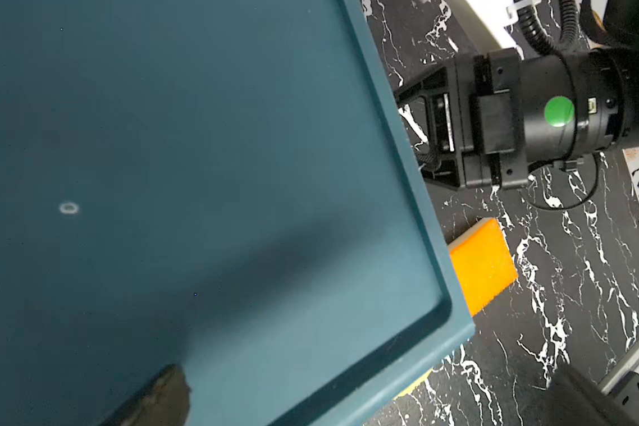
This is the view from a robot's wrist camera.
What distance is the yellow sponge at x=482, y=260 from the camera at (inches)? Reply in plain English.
The camera is separated from the yellow sponge at x=482, y=260 by 16.1 in.
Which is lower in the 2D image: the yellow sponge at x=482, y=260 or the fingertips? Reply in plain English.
In the 2D image, the fingertips appear lower than the yellow sponge at x=482, y=260.
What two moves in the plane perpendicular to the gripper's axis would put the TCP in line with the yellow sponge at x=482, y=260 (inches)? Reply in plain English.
The sideways and vertical offset from the gripper's axis to the yellow sponge at x=482, y=260 is 4.8 in to the right and 7.0 in down.
